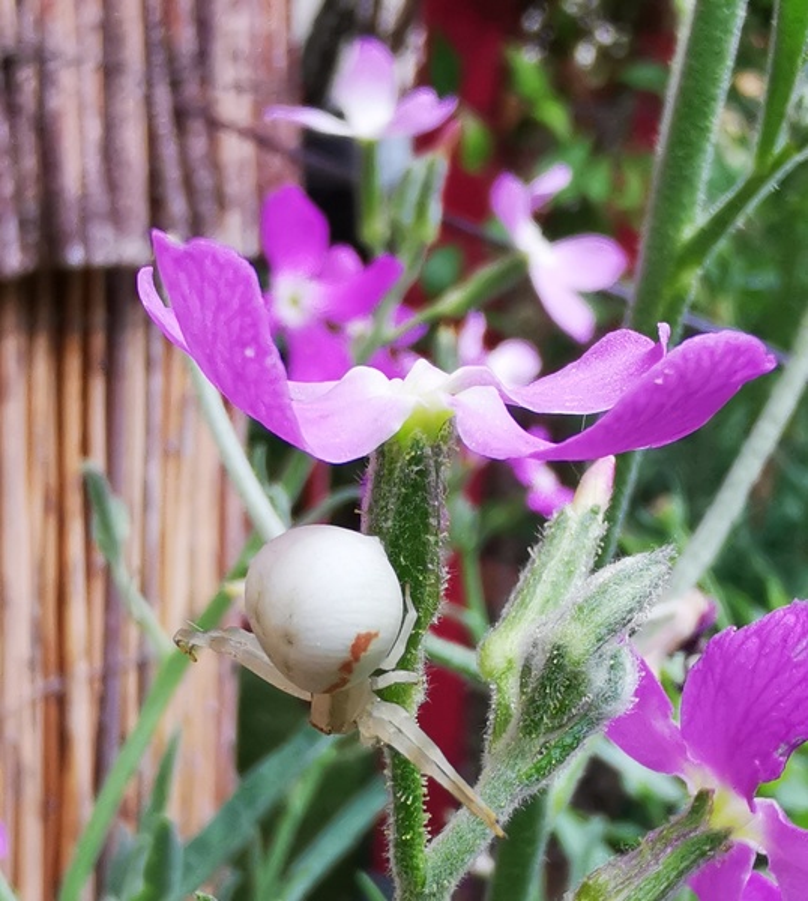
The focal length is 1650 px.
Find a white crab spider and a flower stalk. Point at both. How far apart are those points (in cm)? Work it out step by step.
White crab spider: pixel (334, 640), depth: about 5.4 cm
Flower stalk: pixel (421, 577), depth: about 6.3 cm
Gap across the image: about 0.3 cm
Depth gap = 6.3 - 5.4 = 0.9 cm
Total distance = sqrt(gap across the image^2 + depth gap^2) = sqrt(0.3^2 + 0.9^2) = 0.9 cm
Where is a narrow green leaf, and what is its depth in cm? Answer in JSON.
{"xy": [250, 807], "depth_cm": 10.1}
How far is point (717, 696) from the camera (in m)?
0.062
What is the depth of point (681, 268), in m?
0.078
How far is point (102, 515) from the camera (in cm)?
10.7
